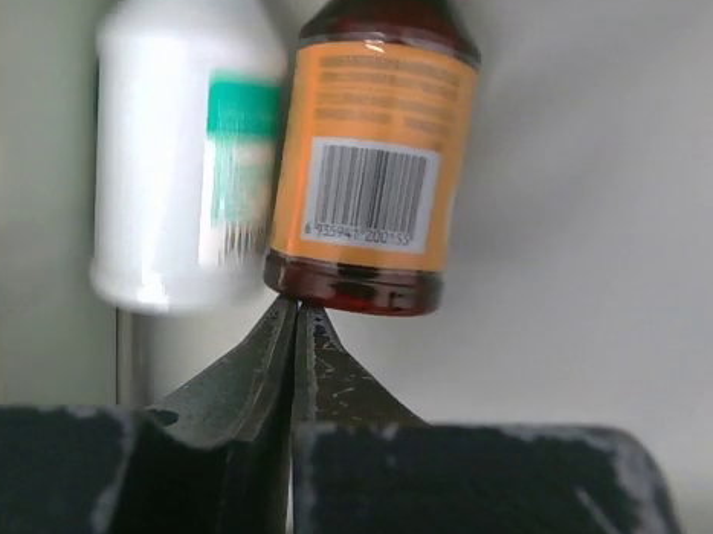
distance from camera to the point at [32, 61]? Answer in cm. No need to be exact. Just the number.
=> 11
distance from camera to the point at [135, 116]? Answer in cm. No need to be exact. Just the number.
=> 13
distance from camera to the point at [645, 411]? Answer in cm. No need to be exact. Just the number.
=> 20
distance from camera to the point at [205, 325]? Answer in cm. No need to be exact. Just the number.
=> 18
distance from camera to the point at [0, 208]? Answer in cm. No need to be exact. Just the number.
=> 11
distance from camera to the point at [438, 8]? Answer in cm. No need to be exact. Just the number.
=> 14
